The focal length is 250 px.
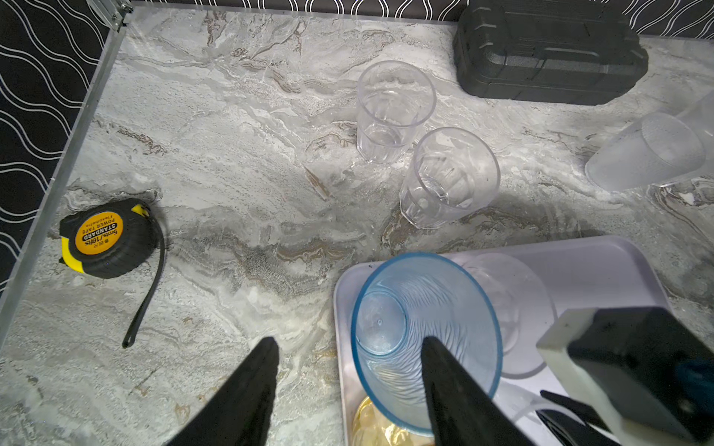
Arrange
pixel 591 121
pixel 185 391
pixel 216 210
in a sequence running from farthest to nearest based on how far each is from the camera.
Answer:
pixel 591 121 > pixel 216 210 > pixel 185 391

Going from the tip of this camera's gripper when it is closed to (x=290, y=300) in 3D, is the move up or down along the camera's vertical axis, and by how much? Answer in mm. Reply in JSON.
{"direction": "down", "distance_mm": 39}

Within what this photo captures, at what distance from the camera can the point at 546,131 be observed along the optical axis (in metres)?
0.372

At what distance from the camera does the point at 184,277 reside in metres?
0.263

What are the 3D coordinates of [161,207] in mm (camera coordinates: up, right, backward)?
(3, -217, -286)

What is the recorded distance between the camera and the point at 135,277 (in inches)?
10.22

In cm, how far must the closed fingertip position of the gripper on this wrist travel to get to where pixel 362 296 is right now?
4.2

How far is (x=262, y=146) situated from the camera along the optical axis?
12.78 inches

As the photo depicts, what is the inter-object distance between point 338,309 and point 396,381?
0.139 metres

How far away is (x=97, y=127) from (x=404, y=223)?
0.399 meters

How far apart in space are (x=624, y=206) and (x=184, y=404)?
0.560 meters

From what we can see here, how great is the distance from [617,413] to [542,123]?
0.377 metres

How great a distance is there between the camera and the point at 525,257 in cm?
29.1

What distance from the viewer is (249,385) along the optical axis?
0.072 meters

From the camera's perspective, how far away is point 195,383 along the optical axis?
23.3cm

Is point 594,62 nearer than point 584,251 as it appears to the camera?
No

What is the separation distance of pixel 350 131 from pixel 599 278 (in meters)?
0.349

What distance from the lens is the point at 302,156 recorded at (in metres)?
0.324

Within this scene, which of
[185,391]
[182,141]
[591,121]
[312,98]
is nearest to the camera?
[185,391]

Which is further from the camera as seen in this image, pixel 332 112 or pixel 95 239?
pixel 332 112

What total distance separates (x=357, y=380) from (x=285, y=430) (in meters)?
0.075

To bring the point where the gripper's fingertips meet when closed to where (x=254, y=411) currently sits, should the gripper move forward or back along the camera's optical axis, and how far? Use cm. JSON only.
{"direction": "back", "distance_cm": 1.9}

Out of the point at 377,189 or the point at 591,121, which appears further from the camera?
the point at 591,121

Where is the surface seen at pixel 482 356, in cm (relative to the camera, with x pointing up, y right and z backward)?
(-7.5, 7.2, -13.6)

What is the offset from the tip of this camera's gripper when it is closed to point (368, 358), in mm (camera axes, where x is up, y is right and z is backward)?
(-22, 9, -36)

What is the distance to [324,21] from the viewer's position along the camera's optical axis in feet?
1.357

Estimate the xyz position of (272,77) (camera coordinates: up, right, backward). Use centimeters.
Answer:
(18.1, -11.6, -36.4)
